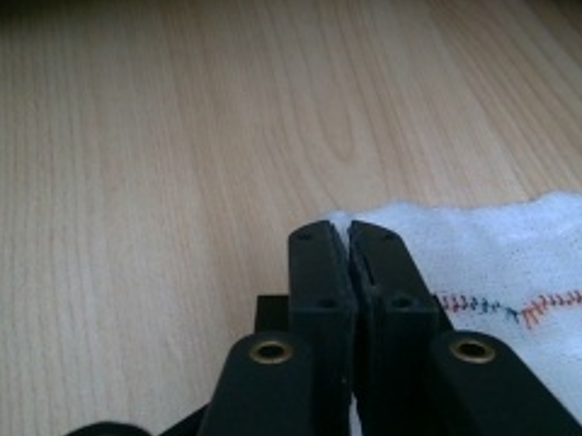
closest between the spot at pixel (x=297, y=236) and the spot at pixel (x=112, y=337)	the spot at pixel (x=297, y=236)
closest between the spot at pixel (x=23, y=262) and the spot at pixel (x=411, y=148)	the spot at pixel (x=23, y=262)
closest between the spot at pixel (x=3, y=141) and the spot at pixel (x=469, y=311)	the spot at pixel (x=469, y=311)
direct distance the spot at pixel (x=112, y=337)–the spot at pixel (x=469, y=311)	8.5 cm
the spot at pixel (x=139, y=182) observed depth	14.5 cm
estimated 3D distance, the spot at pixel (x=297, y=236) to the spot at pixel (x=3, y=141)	9.7 cm
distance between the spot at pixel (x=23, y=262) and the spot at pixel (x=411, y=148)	11.1 cm
